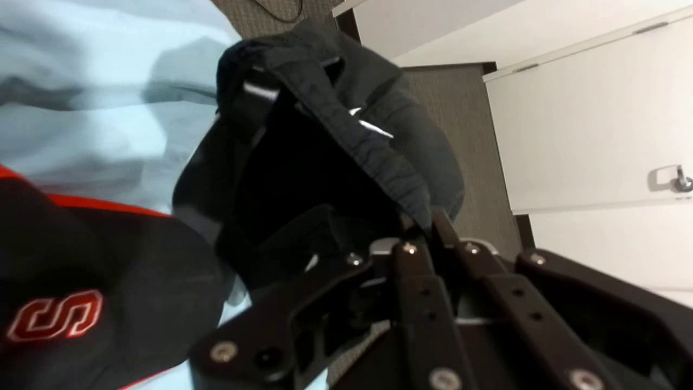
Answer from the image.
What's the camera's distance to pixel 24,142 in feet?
0.9 feet
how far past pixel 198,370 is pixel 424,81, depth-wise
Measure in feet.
6.9 feet
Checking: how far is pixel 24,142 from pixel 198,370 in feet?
0.9 feet
